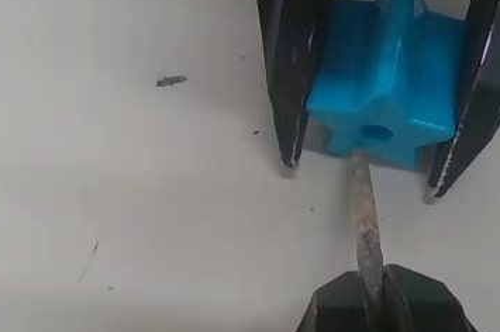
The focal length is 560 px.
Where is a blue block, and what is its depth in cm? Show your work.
Position in the image: (382, 97)
Opposite edges: (323, 56), (456, 81)
Span in pixels = sqrt((456 - 323)^2 + (81 - 56)^2) = 135 px
Actual span: about 2.9 cm
Depth = focal length * actual span / span in pixels = 560 * 2.9 / 135 = 12.0 cm
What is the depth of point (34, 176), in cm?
12.7
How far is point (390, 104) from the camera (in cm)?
11.1
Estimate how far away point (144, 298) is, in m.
0.118
